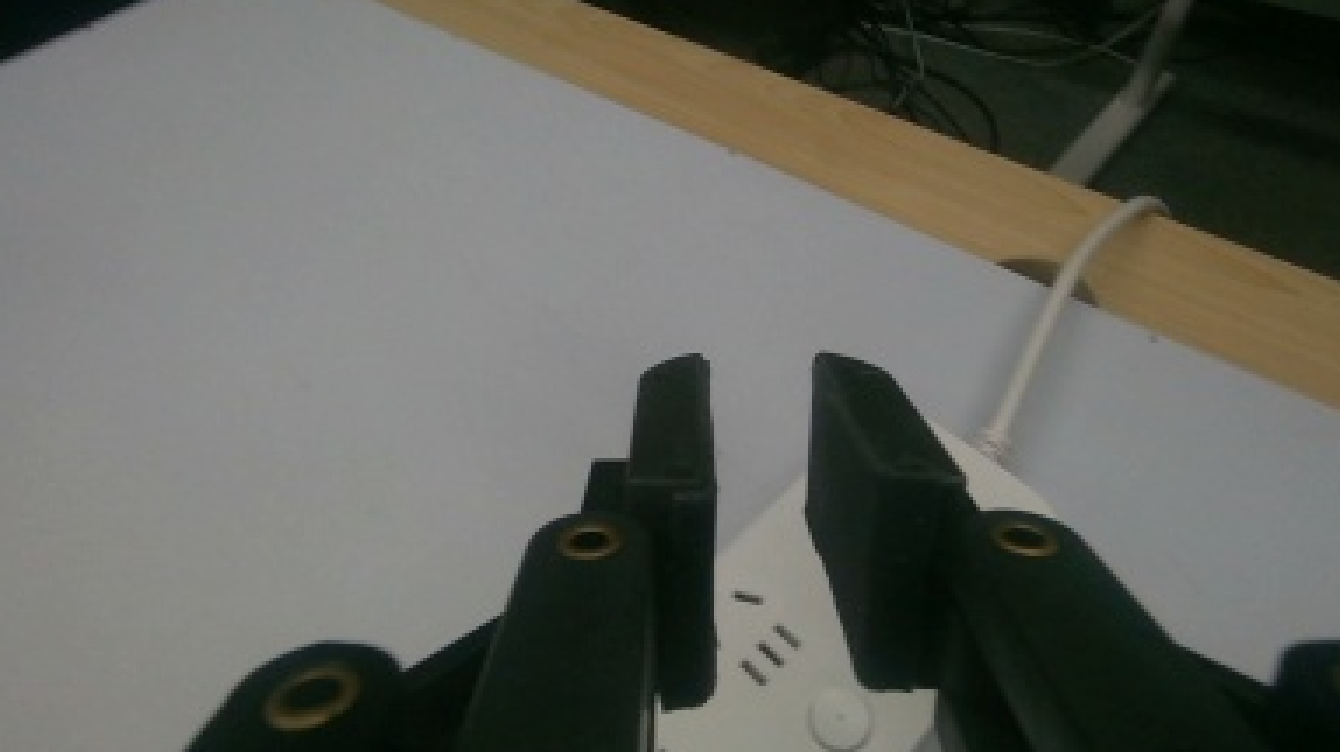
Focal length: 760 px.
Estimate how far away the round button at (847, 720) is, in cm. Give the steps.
Physical size ≈ 1.4 cm
Edge pixels: (809, 720), (869, 720)
Apparent size = 869 − 809 = 60 px
Depth = focal length × physical size ÷ apparent size = 760 × 1.4 ÷ 60 = 17.7 cm
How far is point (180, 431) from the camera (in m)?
0.276
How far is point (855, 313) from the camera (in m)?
0.299
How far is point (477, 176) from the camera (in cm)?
36.2
